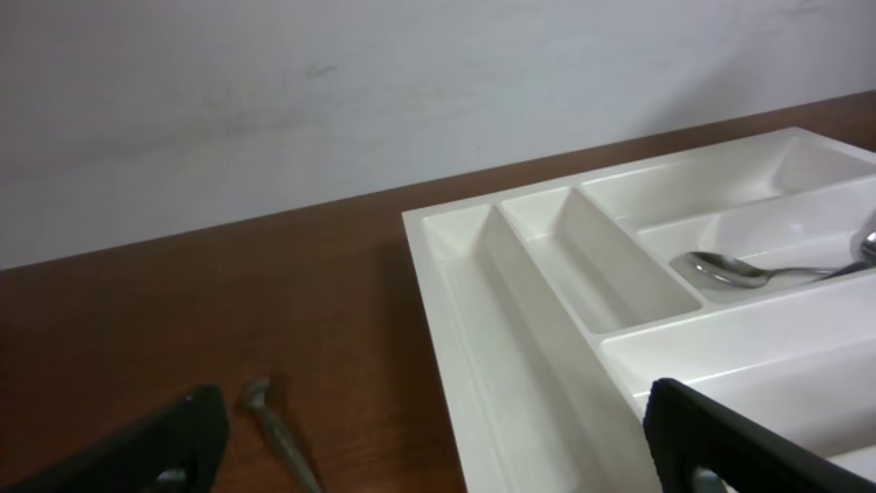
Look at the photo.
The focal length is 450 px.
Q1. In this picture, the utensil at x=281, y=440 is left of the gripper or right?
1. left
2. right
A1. 1

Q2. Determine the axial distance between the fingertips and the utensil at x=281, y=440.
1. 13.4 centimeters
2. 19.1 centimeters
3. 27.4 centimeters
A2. 1

